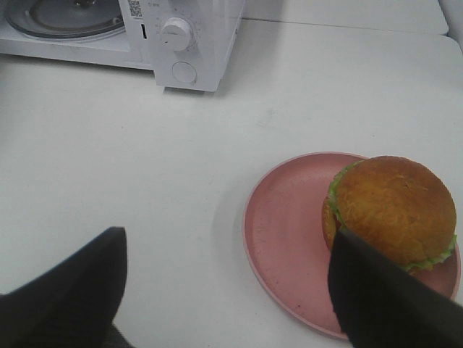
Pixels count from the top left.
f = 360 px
Lateral shift needed to align the end effector with the burger at pixel (395, 207)?
(A) right 0.128m (B) left 0.128m
(A)
Should the hand be moved left or right to match up with the round pink plate at pixel (281, 224)?
(A) right (B) left
(A)
How far ahead of the fingertips, along the approach axis, is the round pink plate at pixel (281, 224)?
(A) 0.234m (B) 0.137m
(A)
